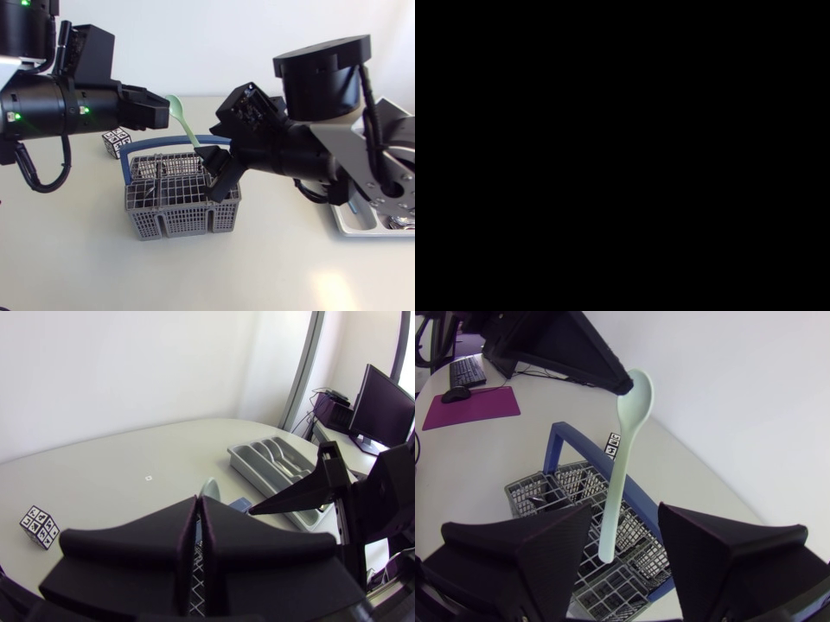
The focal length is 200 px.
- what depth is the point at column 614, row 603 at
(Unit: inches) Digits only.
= 6.6
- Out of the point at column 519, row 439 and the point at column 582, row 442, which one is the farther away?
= point at column 519, row 439
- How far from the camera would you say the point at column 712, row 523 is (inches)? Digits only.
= 2.6
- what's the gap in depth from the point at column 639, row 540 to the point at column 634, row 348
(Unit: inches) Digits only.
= 24.1
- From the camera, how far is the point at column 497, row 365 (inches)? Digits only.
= 29.4
